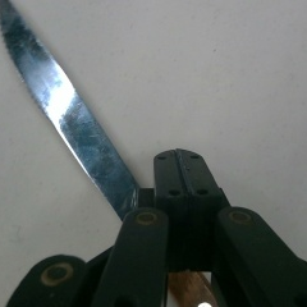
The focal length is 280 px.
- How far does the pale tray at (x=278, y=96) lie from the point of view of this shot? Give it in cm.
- Roughly 12.2 cm from the viewpoint.
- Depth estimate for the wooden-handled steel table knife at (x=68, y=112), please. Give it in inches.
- I'd estimate 4.5 in.
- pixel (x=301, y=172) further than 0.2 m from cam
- nope
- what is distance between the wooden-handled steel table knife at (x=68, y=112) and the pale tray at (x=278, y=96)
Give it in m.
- Straight line: 0.090 m.
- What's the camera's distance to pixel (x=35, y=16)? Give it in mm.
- Around 115 mm.
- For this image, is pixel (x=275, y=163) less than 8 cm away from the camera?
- nope
